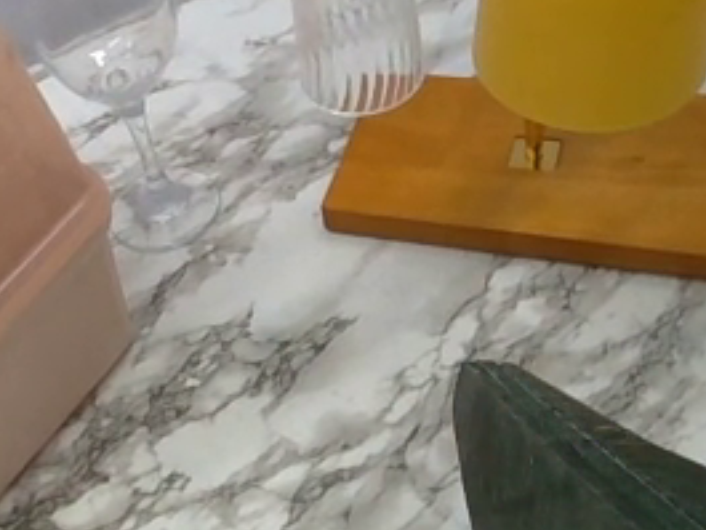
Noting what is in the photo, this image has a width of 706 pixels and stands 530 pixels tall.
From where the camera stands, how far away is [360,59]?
1.405 feet

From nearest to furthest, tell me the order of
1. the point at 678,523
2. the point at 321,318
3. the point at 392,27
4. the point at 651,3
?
the point at 678,523, the point at 651,3, the point at 392,27, the point at 321,318

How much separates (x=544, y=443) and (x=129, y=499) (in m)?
0.414

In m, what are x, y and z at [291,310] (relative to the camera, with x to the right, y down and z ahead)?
(-0.034, 0.024, 0.566)

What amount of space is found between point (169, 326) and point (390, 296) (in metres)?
0.121

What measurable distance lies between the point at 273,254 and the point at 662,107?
270 mm

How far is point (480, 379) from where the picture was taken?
141 mm

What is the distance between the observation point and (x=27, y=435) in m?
0.498

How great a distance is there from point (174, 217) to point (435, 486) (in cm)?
23.4

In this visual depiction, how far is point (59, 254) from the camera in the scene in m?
0.456

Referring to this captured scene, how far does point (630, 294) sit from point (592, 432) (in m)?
0.445

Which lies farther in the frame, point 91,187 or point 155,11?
point 155,11

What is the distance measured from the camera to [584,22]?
34.8 centimetres

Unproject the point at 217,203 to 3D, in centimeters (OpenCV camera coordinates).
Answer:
(-8.3, -3.7, 62.6)

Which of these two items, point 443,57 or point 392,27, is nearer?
point 392,27

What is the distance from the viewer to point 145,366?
0.551 meters

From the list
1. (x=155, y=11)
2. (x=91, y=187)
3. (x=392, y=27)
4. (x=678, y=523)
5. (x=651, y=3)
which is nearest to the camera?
(x=678, y=523)

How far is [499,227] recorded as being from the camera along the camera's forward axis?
56.0 centimetres

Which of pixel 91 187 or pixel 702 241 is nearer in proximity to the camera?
pixel 91 187

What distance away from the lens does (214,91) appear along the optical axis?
27.49 inches

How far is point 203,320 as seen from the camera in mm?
567

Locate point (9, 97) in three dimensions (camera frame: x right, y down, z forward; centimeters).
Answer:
(-14.2, -7.0, 41.8)

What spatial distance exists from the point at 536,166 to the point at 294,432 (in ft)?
0.655
